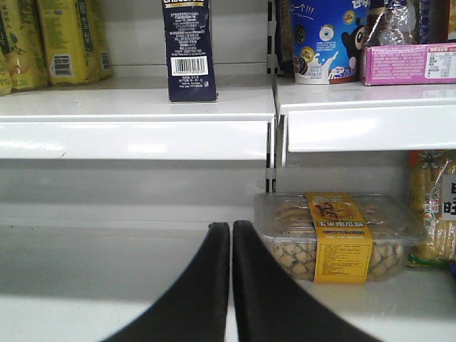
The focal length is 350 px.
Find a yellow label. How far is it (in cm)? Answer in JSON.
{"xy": [344, 236], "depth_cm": 47.5}
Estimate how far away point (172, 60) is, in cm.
30.2
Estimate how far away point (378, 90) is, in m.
0.297
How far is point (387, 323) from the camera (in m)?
0.445
